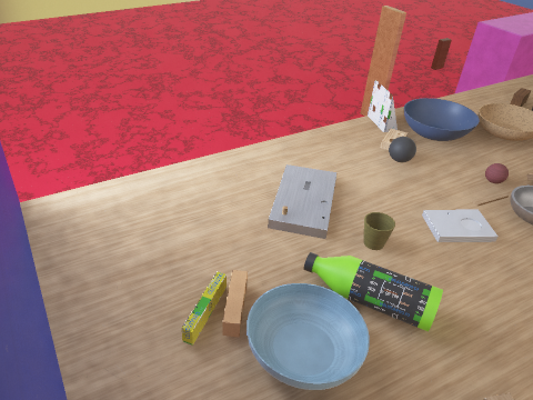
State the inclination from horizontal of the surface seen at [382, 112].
89 degrees
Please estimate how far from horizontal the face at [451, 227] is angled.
0 degrees
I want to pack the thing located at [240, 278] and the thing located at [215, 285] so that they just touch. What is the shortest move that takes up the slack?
0.3 inches
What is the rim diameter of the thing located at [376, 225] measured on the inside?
1.8 inches
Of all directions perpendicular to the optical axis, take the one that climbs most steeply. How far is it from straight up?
37 degrees
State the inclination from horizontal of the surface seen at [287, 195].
0 degrees
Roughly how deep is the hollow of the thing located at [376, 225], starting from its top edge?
1.9 inches
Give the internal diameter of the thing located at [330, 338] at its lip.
6.1 inches
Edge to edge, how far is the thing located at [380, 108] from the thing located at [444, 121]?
0.8 inches
